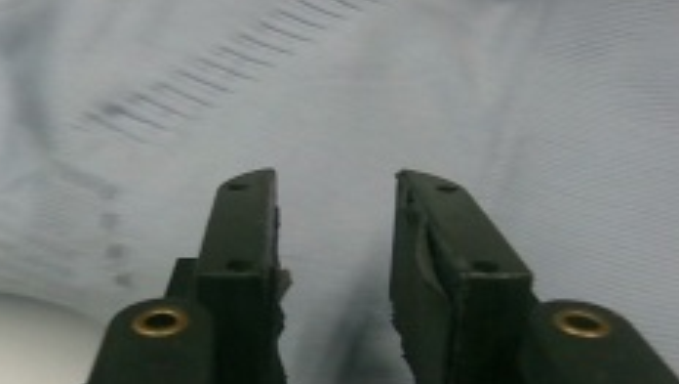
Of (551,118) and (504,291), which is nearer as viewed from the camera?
(504,291)

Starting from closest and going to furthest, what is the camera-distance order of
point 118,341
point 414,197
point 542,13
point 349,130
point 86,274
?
point 118,341, point 414,197, point 86,274, point 349,130, point 542,13

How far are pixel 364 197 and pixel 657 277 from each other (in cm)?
6.9

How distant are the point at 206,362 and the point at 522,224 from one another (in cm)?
10.9

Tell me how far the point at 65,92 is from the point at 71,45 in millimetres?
15

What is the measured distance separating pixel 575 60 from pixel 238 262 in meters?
0.13

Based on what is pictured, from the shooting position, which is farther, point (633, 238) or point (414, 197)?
point (633, 238)

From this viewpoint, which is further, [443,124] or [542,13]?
[542,13]

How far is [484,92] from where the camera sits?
174 millimetres

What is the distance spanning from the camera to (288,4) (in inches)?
7.00

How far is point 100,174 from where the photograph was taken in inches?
5.77

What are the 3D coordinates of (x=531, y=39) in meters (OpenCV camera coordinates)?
(0.053, -0.042, 0.185)

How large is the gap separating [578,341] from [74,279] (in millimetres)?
108

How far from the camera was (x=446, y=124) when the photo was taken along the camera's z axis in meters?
0.17

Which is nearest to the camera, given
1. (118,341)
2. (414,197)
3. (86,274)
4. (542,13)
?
(118,341)

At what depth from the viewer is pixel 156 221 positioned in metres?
0.14

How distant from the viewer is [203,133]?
0.507 ft

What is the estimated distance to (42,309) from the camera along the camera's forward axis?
0.17m

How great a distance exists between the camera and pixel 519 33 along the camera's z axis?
18.7 cm

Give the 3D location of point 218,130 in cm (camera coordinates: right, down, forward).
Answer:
(-3.0, -1.5, 15.6)

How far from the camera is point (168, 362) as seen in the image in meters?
0.07

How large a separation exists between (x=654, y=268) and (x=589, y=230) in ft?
0.05

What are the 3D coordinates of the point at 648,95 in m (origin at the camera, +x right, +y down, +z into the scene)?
(0.080, -0.025, 0.173)
